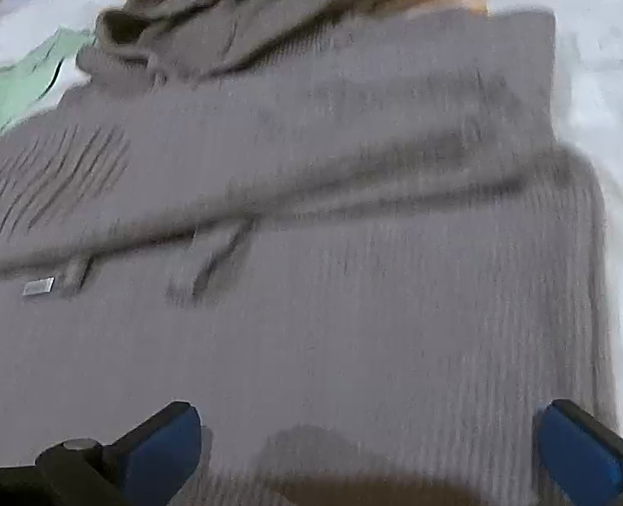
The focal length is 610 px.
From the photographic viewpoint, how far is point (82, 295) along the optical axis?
247 millimetres

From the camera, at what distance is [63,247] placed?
26.8 cm

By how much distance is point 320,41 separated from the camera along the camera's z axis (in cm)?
34.0

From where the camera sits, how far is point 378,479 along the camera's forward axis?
14.3 centimetres

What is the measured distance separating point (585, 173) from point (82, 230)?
0.707ft

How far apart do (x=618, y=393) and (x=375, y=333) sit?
0.235 feet

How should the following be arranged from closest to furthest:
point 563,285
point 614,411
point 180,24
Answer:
point 614,411 < point 563,285 < point 180,24

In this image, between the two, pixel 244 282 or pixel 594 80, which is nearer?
pixel 244 282

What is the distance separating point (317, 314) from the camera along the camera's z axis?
191 millimetres

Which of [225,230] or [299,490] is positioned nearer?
[299,490]

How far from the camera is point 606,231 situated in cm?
17.9

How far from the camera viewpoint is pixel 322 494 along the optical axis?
146 millimetres

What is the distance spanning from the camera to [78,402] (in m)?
0.20

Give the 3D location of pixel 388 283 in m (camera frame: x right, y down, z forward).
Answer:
(0.024, 0.010, 0.190)

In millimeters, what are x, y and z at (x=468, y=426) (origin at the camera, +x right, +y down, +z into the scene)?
(38, 42, 140)

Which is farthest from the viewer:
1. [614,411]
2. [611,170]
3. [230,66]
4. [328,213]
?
[230,66]

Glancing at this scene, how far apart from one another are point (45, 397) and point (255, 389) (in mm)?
91

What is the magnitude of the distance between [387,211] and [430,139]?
0.120ft

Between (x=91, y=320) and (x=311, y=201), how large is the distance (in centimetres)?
10.0

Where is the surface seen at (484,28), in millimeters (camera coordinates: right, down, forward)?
(87, -116, 288)

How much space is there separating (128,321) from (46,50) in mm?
545

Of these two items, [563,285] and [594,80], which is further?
[594,80]

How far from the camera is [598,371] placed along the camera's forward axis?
0.473 feet
